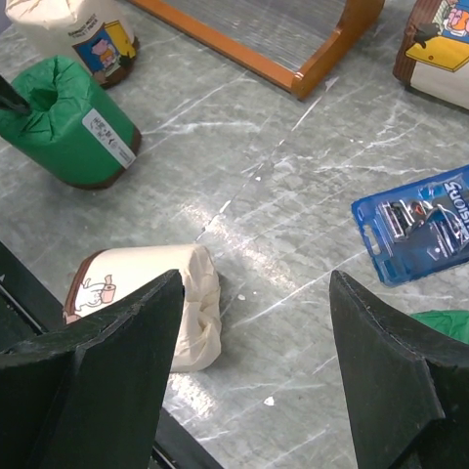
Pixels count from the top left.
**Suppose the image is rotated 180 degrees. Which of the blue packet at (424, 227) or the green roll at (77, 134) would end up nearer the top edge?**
the blue packet

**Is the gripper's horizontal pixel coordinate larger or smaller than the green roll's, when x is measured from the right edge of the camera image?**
smaller

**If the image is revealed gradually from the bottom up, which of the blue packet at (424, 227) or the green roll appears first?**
the blue packet

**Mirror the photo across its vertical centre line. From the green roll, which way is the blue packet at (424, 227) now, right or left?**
left

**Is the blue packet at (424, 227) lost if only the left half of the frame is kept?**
yes

